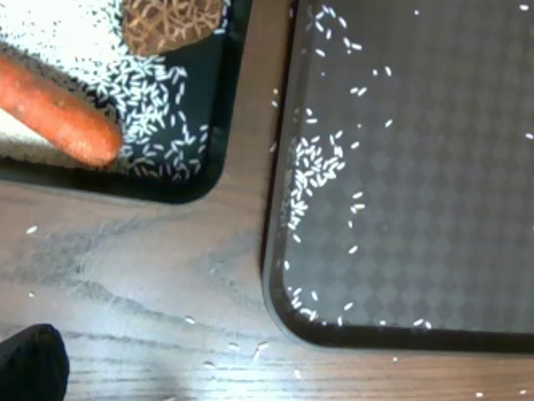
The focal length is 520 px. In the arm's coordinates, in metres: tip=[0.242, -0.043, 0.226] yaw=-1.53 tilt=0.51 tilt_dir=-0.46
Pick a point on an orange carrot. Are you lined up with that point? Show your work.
Orange carrot: pixel (65, 121)
Going straight down, the gripper lands at: (214, 213)
Offset right in the picture ≈ -0.080 m
Offset up in the picture ≈ 0.052 m
Picture right, in the arm's axes = (cos(yaw), sin(yaw)) = (cos(-1.53), sin(-1.53)) = (0.041, -0.999)
Picture up, in the arm's axes = (-sin(yaw), cos(yaw)) = (0.999, 0.041)
Move = offset right * picture right + offset up * picture up = -0.080 * (0.041, -0.999) + 0.052 * (0.999, 0.041) = (0.049, 0.082) m
Goal = tip + move = (0.242, -0.043) + (0.049, 0.082) = (0.291, 0.039) m
Length of the move = sqrt(0.049^2 + 0.082^2) = 0.096 m
Lined up (within 0.02 m)? 0.096 >= 0.02, so no
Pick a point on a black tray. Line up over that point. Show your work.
Black tray: pixel (509, 179)
Going straight down, the gripper lands at: (214, 213)
Offset right in the picture ≈ 0.205 m
Offset up in the picture ≈ 0.021 m
Picture right, in the arm's axes = (cos(yaw), sin(yaw)) = (cos(-1.53), sin(-1.53)) = (0.041, -0.999)
Picture up, in the arm's axes = (-sin(yaw), cos(yaw)) = (0.999, 0.041)
Move = offset right * picture right + offset up * picture up = 0.205 * (0.041, -0.999) + 0.021 * (0.999, 0.041) = (0.029, -0.204) m
Goal = tip + move = (0.242, -0.043) + (0.029, -0.204) = (0.271, -0.247) m
Length of the move = sqrt(0.029^2 + (-0.204)^2) = 0.206 m
Lined up before moving (within 0.02 m)? 0.206 >= 0.02, so no
